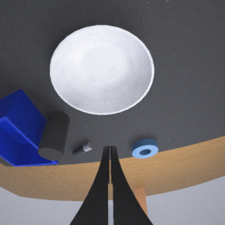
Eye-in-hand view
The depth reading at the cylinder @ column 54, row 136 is 24.9 cm.
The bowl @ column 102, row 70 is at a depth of 22.9 cm.
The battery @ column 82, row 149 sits 37.0 cm from the camera.
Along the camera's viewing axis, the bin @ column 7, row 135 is 33.3 cm out.
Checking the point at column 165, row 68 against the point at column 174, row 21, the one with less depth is the point at column 174, row 21.
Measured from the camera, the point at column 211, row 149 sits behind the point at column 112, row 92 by 187.2 cm.
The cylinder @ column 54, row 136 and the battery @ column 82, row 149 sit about 13.4 cm from each other.
